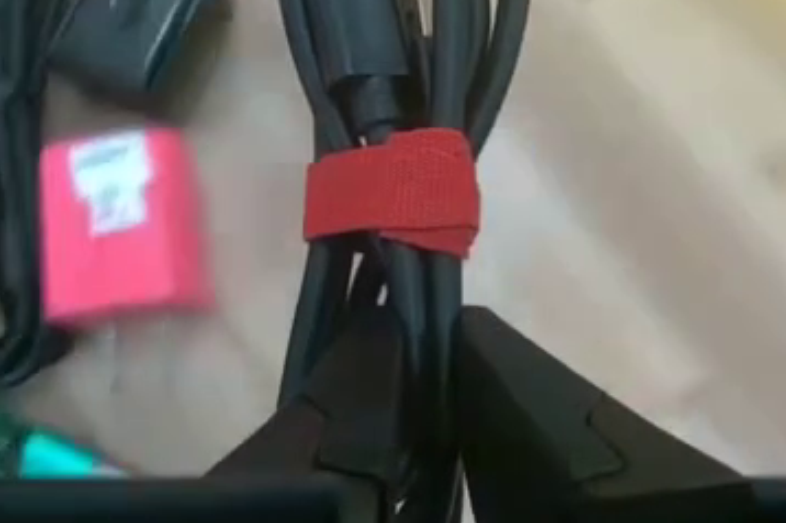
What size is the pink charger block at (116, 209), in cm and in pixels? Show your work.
True span ≈ 3.9 cm
Edges: (107, 135), (130, 311)
Span in the image = √((130 - 107)² + (311 - 135)²) = 177 px
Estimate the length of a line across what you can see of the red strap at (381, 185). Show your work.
True span ≈ 2.5 cm
Edges: (307, 177), (477, 196)
Span in the image = √((477 - 307)² + (196 - 177)²) = 171 px
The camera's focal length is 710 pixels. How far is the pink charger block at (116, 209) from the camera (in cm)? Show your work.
Distance = focal length · true span / span in the image = 710 · 3.9 / 177 = 15.6 cm
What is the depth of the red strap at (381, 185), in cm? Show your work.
Distance = focal length · true span / span in the image = 710 · 2.5 / 171 = 10.4 cm
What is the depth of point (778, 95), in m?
0.198
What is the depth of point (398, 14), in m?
0.109
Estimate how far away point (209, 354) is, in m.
0.179
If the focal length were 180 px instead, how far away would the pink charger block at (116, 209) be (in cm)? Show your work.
Distance = focal length · true span / span in the image = 180 · 3.9 / 177 = 4.0 cm
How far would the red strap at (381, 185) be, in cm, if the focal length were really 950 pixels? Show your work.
Distance = focal length · true span / span in the image = 950 · 2.5 / 171 = 13.9 cm
